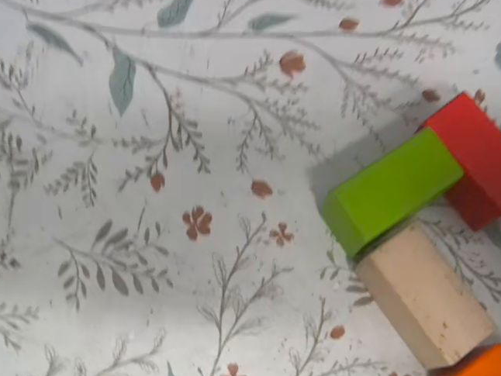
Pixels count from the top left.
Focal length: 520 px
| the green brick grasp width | 3.0 centimetres |
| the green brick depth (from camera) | 25.4 centimetres |
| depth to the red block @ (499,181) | 25.4 centimetres |
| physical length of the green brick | 6.6 centimetres |
